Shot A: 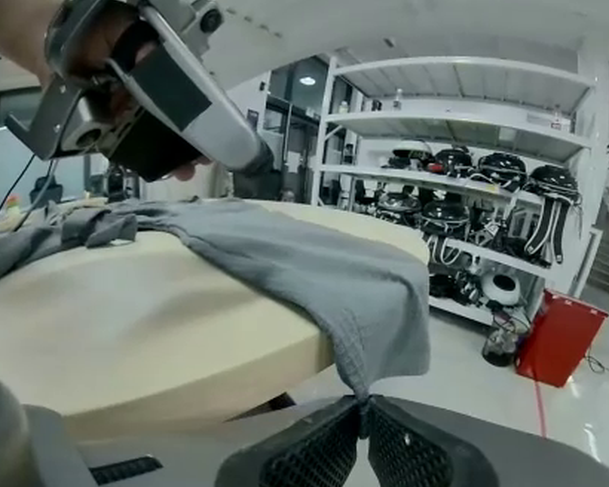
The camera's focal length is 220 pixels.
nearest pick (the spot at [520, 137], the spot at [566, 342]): the spot at [566, 342]
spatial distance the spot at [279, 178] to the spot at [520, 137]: 2.09 metres
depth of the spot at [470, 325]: 1.31 metres
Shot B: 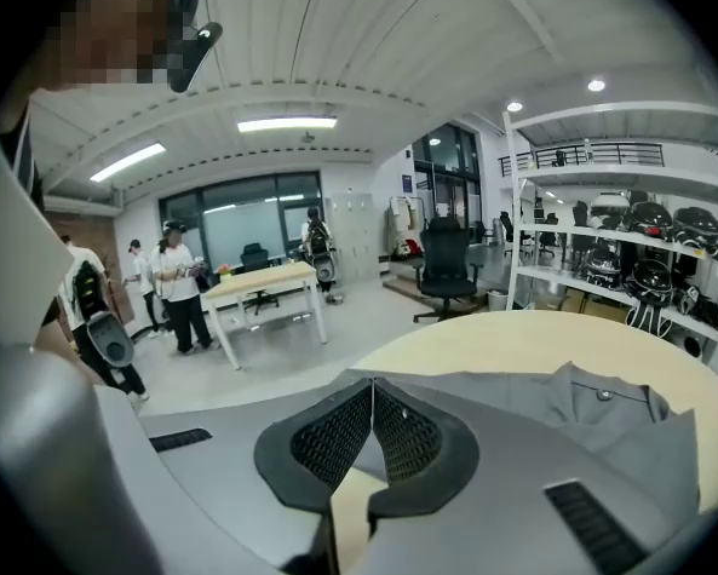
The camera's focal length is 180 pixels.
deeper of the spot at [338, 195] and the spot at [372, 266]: the spot at [372, 266]
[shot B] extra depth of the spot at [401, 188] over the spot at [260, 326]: 1.70 metres
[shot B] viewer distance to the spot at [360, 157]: 3.54 metres
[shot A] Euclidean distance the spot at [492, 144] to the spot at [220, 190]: 4.27 metres
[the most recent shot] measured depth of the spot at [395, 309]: 2.43 metres
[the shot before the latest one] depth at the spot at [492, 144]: 1.34 metres
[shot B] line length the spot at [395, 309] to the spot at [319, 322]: 1.10 metres
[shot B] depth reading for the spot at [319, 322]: 1.77 metres
